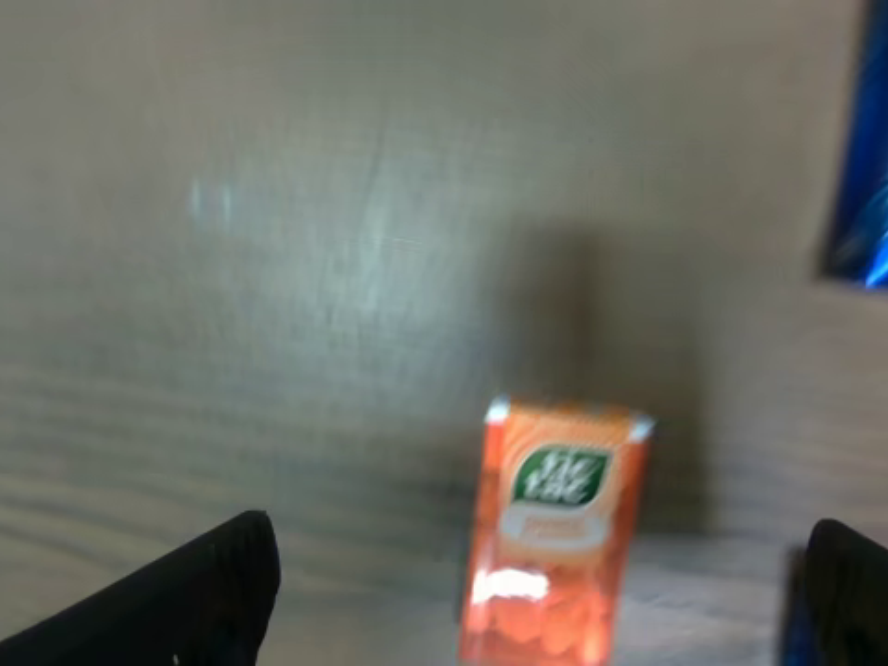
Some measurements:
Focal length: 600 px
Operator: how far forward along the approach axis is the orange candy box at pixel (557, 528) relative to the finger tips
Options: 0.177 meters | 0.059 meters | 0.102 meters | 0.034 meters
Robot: 0.034 meters
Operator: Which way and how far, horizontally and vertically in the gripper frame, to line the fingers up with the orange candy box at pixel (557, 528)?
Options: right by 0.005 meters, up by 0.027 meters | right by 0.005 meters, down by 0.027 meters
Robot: right by 0.005 meters, down by 0.027 meters
